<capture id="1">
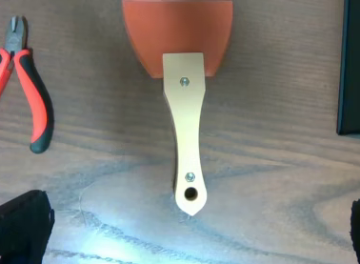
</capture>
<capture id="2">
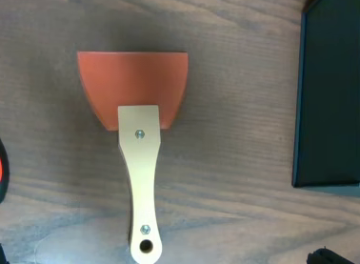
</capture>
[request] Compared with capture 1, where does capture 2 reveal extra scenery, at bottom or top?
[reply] top
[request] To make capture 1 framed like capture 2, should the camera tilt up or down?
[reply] up
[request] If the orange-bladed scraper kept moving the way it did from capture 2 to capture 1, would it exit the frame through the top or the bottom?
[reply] the top
